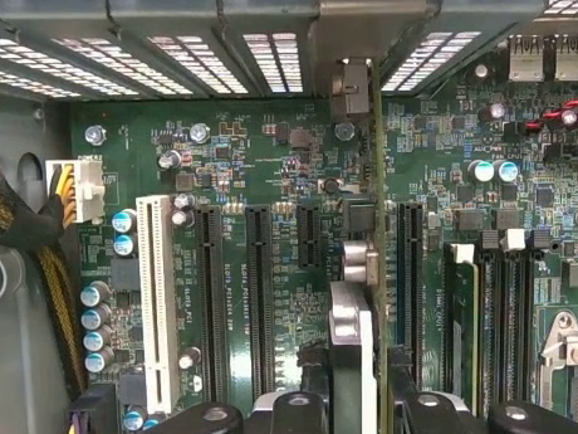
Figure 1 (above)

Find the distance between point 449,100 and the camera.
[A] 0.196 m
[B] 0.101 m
[A]
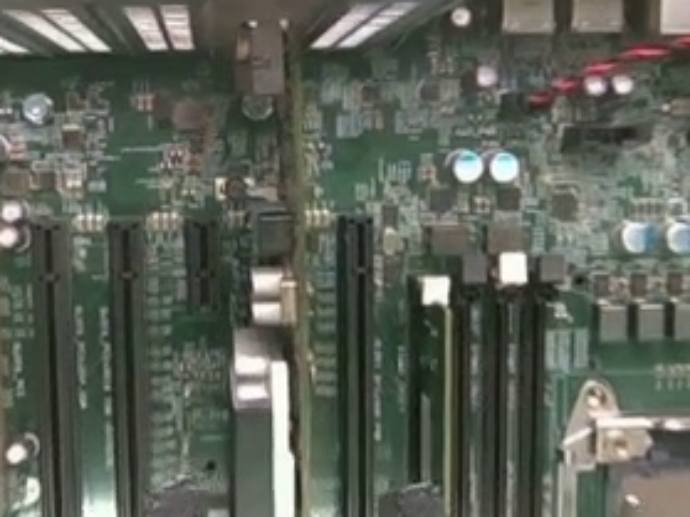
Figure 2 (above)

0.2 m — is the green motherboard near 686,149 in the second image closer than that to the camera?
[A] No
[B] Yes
[A]
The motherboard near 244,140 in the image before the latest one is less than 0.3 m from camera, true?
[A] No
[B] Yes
[B]
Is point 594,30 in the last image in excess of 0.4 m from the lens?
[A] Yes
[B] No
[B]
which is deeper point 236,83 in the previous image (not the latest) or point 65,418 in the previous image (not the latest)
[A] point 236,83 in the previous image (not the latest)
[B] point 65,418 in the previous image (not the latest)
[B]
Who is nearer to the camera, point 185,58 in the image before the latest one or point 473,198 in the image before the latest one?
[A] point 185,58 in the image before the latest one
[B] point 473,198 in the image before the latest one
[A]
